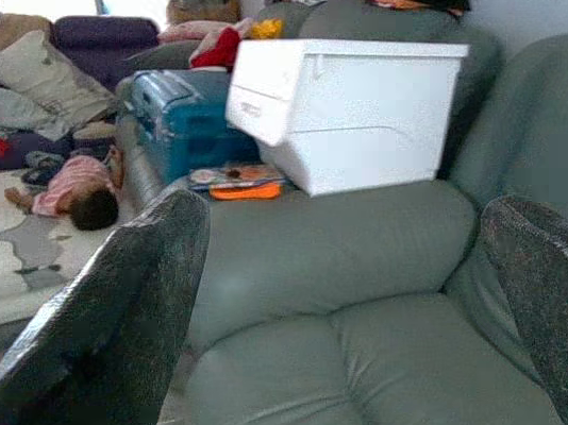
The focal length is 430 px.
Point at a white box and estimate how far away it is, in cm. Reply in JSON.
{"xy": [343, 111], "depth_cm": 78.1}
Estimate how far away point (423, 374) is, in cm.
64.1
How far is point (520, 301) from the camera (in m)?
0.087
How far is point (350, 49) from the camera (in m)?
0.750
